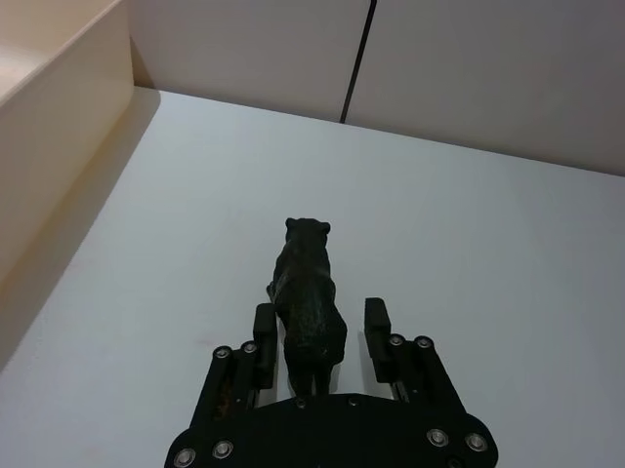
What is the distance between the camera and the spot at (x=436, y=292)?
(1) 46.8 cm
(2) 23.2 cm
2
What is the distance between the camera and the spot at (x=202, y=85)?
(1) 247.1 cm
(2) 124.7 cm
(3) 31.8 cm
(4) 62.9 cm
3
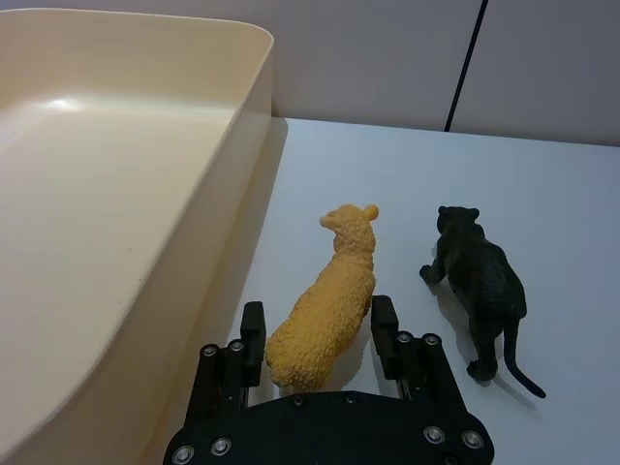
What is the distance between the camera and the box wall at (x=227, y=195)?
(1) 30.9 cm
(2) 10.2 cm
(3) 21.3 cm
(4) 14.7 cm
3
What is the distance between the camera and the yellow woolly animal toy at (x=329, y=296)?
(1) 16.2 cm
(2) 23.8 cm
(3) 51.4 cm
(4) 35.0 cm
1
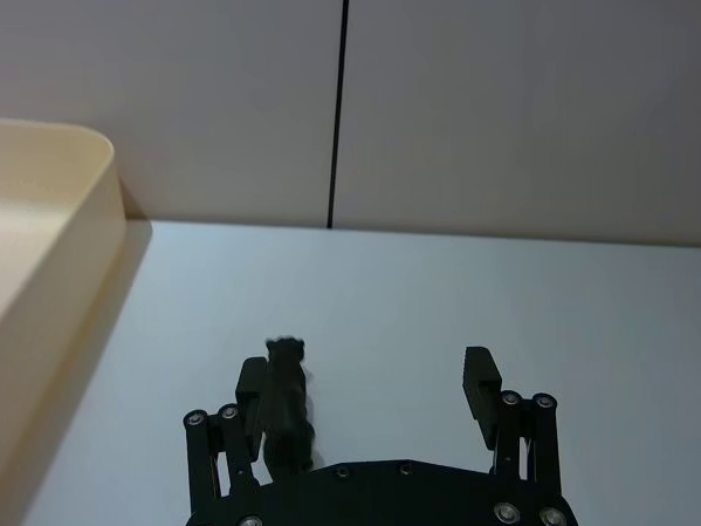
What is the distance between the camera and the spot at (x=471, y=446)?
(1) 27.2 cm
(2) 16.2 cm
1
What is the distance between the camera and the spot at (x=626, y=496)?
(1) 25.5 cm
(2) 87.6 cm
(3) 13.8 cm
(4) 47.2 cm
1
